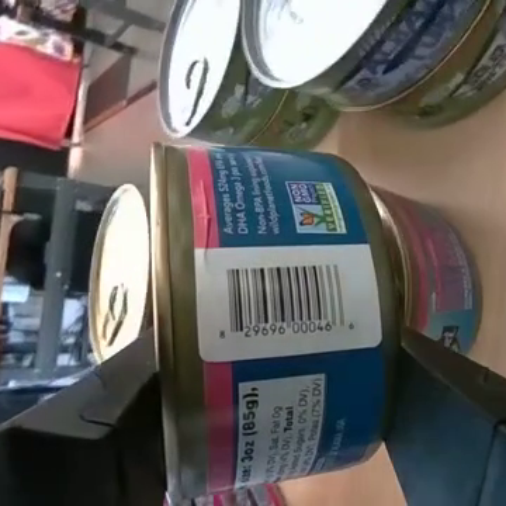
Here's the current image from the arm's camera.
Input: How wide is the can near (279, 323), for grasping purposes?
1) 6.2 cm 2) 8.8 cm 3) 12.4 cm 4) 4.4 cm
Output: 4)
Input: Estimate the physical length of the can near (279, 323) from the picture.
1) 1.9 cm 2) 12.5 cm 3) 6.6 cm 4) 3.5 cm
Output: 3)
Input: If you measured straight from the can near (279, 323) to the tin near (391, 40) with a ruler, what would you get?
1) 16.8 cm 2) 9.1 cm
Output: 2)
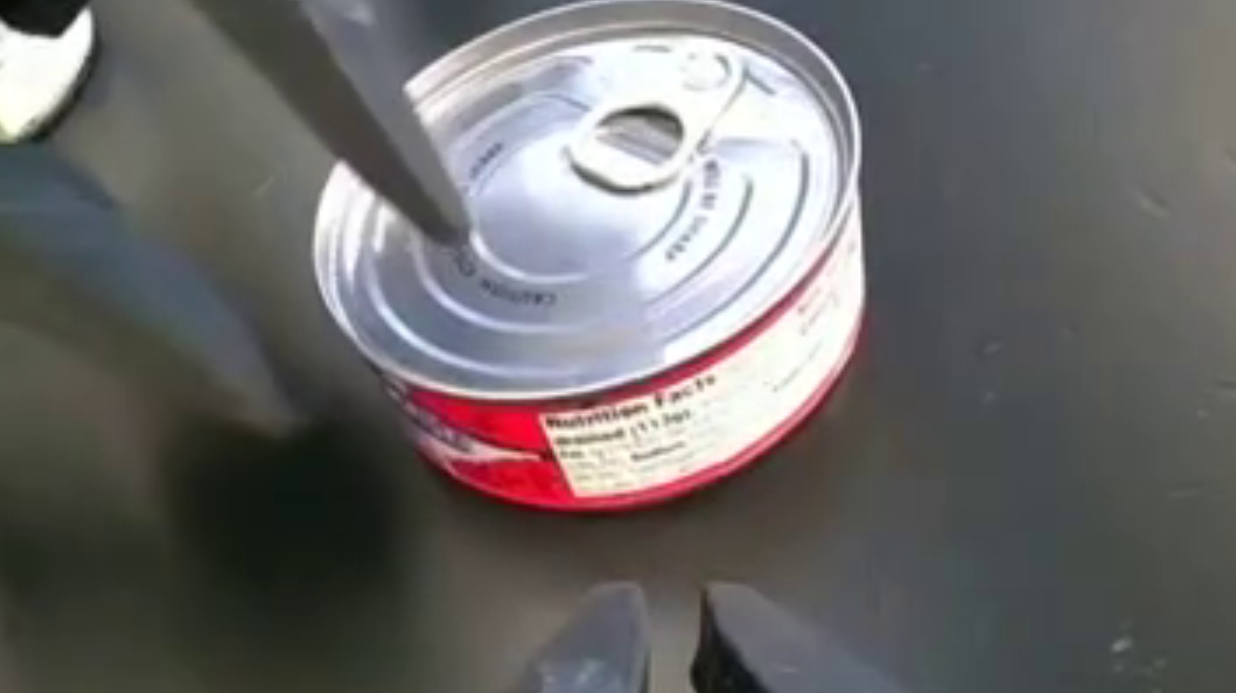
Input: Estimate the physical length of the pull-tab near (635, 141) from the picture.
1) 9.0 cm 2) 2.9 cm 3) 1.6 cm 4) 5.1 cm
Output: 2)
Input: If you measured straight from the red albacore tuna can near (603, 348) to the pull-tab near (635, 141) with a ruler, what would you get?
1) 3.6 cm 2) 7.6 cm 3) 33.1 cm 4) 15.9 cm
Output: 1)
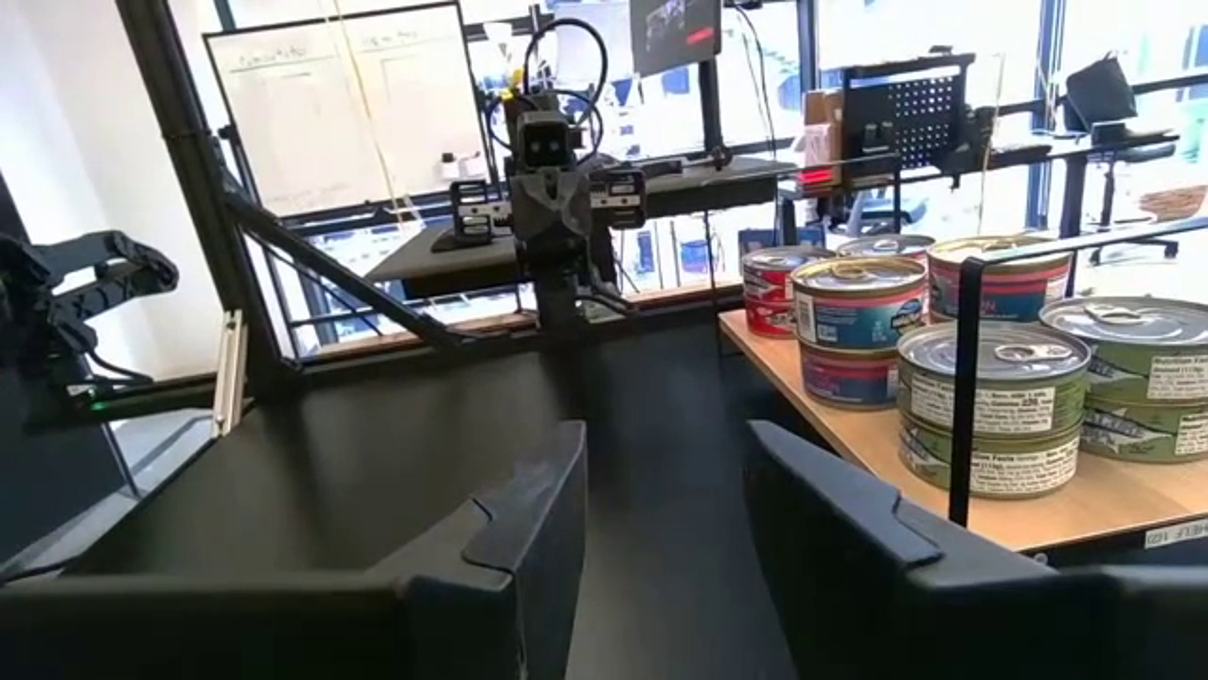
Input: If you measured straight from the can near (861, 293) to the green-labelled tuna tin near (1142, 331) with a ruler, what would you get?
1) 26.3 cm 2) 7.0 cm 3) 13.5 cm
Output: 3)
